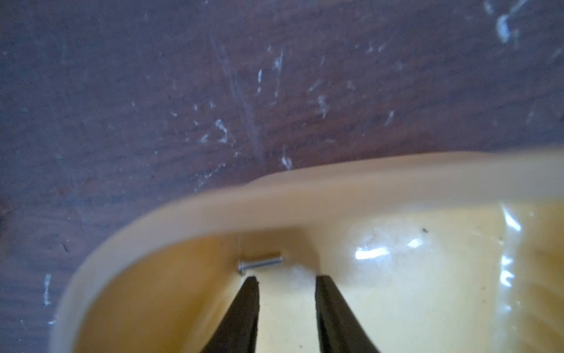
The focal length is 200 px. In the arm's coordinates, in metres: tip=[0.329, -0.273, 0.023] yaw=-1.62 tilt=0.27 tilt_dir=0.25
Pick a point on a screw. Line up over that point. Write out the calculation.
Screw: pixel (259, 265)
Where the gripper would land: (285, 272)
Gap right in the image ~ -0.014 m
Gap up in the image ~ 0.002 m
Image right, in the arm's axes = (cos(yaw), sin(yaw)) = (cos(-1.62), sin(-1.62)) = (-0.049, -0.999)
Image up, in the arm's axes = (-sin(yaw), cos(yaw)) = (0.999, -0.049)
Move = gap right * image right + gap up * image up = -0.014 * (-0.049, -0.999) + 0.002 * (0.999, -0.049) = (0.003, 0.014) m
Goal = tip + move = (0.329, -0.273) + (0.003, 0.014) = (0.332, -0.259) m
Distance to move = sqrt(0.003**2 + 0.014**2) = 0.014 m
Lined up already (within 0.02 m)? 0.014 < 0.02, so yes
